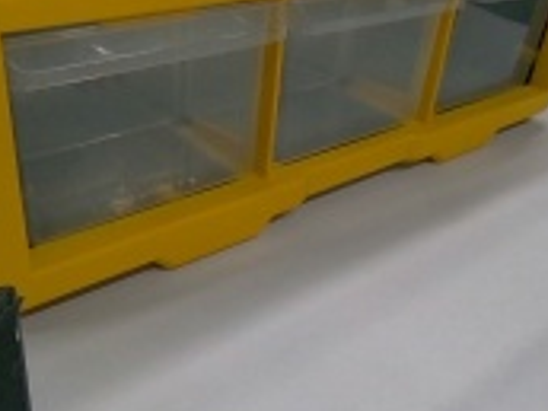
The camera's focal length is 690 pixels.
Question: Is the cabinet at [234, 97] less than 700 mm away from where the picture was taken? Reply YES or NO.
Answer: YES.

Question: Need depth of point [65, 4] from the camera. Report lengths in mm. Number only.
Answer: 220

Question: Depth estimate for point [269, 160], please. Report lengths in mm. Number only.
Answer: 320

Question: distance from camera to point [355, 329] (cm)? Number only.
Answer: 27

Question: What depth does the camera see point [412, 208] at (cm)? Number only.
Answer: 36

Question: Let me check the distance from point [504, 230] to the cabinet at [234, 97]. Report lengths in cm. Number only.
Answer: 16

